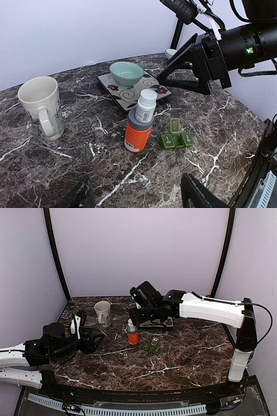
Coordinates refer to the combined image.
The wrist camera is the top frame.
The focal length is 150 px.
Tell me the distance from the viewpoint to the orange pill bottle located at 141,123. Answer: Approximately 0.277 metres
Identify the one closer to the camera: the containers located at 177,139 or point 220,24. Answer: Point 220,24
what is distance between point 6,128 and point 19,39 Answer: Approximately 0.318 metres
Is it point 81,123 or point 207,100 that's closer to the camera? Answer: Point 81,123
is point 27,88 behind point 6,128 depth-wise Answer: No
